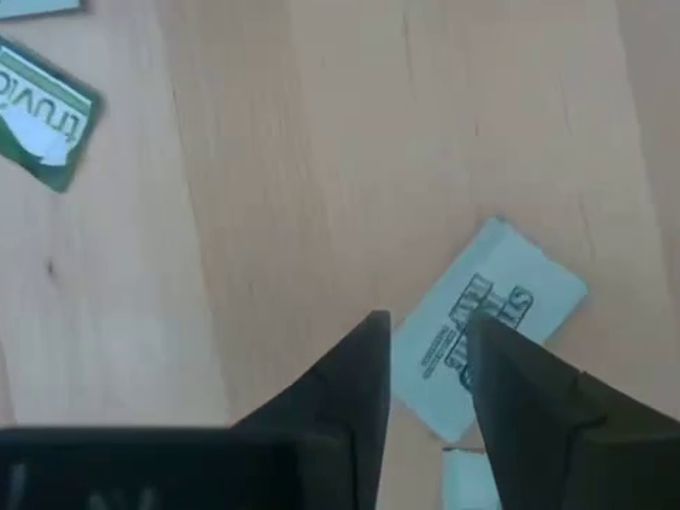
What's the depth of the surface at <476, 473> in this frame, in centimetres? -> 13.8 cm.
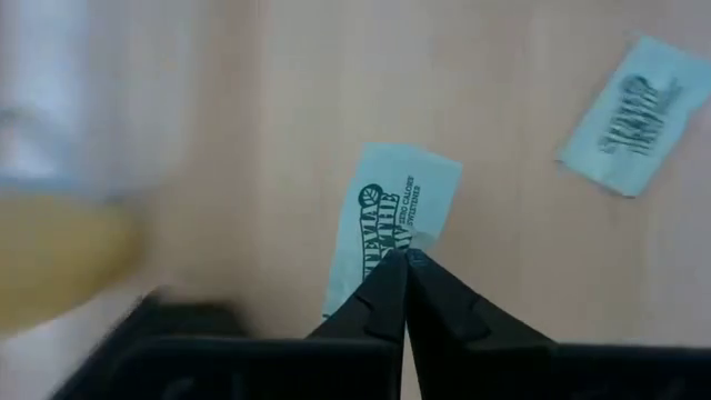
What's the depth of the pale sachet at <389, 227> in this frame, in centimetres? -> 12.8 cm.
